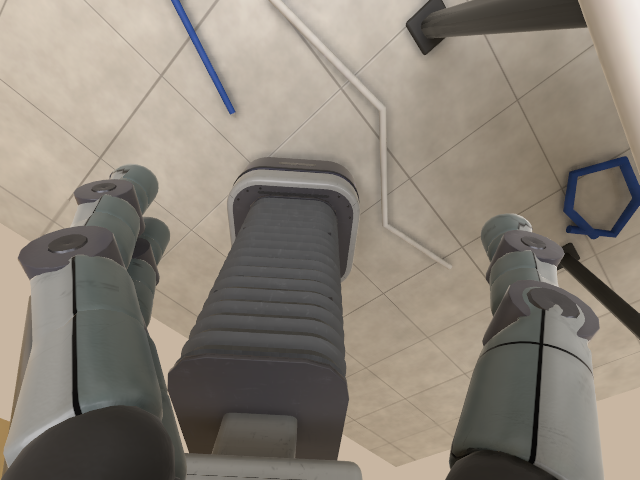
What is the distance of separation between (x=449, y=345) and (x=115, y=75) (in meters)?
2.059

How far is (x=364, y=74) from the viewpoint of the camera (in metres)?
1.064

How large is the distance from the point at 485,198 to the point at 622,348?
143.5cm

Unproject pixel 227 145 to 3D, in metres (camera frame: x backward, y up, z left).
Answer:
(-1.207, 0.374, 0.366)

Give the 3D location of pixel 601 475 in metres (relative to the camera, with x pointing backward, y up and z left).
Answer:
(-0.048, -0.037, -0.044)

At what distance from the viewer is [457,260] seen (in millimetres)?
1482

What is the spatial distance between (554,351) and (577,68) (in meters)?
1.418

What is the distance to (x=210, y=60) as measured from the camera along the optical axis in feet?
3.450

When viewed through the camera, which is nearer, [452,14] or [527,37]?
[452,14]

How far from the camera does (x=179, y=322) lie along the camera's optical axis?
176.0 centimetres

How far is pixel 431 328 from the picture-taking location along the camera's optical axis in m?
1.741

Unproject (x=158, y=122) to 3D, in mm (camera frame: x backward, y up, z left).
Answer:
(-1166, 449, 617)

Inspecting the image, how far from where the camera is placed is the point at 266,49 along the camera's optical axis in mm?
1031

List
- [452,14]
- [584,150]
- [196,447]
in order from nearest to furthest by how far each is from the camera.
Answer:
[196,447] < [452,14] < [584,150]

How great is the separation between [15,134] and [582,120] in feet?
7.122

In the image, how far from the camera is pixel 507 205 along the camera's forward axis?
1.320m

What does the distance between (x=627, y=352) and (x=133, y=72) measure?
9.454ft

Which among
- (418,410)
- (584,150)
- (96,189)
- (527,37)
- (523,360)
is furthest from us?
(418,410)

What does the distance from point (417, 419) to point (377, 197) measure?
1.852m

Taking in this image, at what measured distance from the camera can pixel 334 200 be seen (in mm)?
1046

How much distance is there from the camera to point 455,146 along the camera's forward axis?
1190mm

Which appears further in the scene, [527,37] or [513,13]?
[527,37]

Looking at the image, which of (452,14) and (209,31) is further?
(209,31)
